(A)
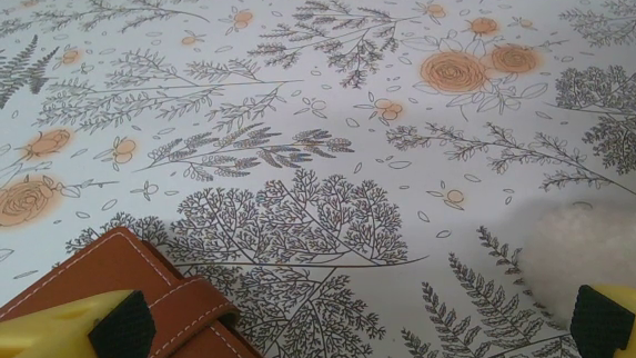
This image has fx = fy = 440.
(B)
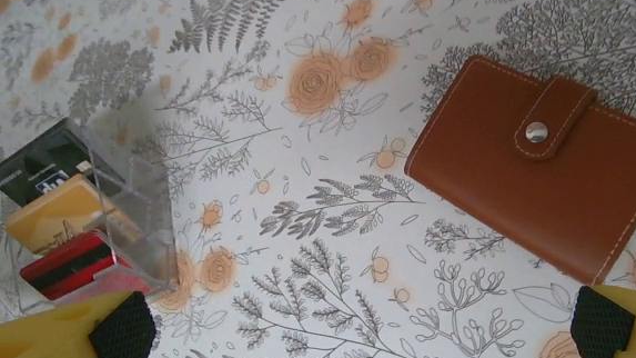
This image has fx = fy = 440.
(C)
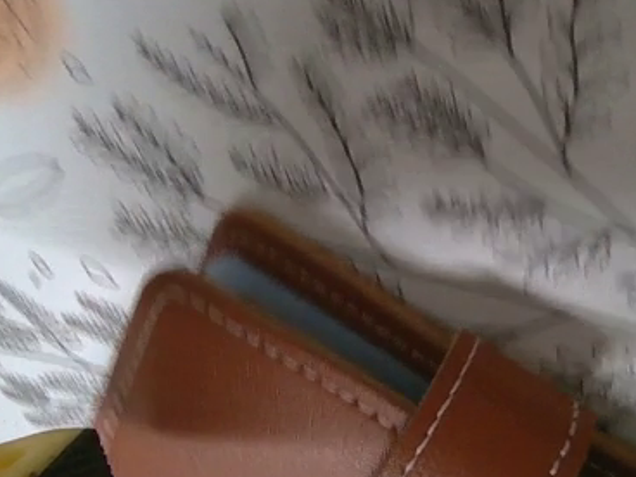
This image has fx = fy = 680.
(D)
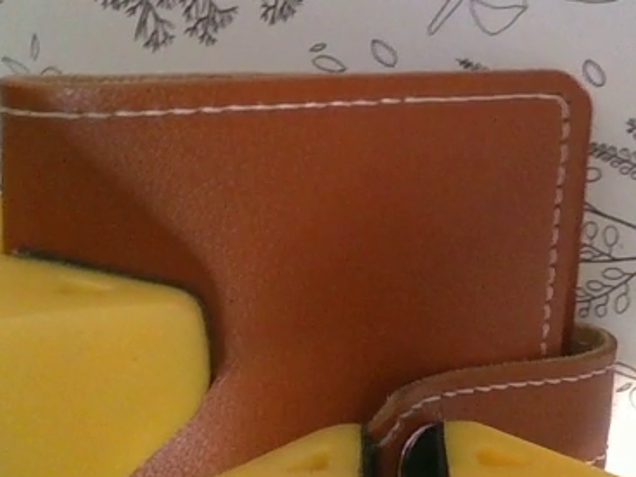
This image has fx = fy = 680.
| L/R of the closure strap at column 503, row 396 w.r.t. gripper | right |
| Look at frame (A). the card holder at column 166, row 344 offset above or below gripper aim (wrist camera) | 4.9 cm down |
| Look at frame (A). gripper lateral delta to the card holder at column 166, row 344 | 6.4 cm to the left |
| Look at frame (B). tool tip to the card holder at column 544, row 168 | 13.5 cm |
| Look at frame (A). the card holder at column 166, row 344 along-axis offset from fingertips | 3.2 cm |
